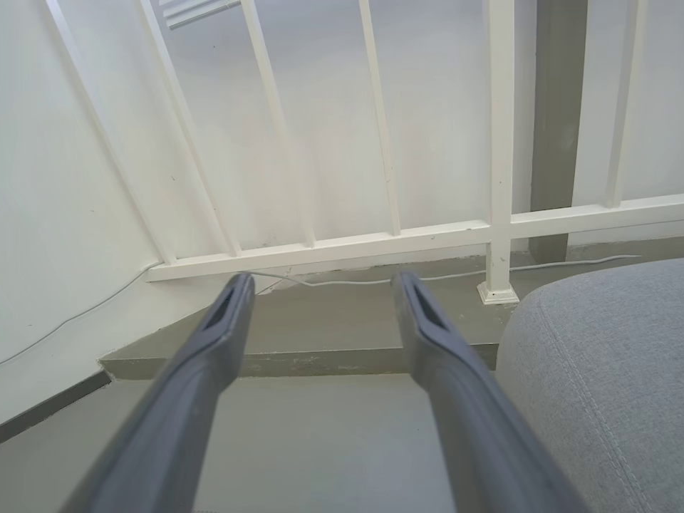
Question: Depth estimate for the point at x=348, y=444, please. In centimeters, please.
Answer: about 62.7 centimeters

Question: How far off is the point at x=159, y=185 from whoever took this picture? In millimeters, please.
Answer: about 836 millimeters

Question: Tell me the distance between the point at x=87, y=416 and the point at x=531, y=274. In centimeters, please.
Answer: about 112.9 centimeters

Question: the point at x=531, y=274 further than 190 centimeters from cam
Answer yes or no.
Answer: no

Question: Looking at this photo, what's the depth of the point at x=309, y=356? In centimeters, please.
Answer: about 75.8 centimeters

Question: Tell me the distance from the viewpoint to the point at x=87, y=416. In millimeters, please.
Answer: about 792 millimeters

